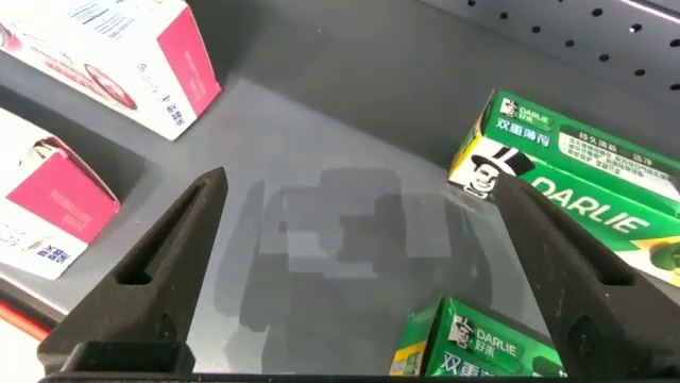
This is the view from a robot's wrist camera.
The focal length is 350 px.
From the viewpoint, point (104,169) is farther than point (123,42) by approximately 0.044 m.
The direct distance between point (104,169) and point (17,88) works out to 0.080 m.
Looking through the camera, point (413,278) is about 0.178 m away.
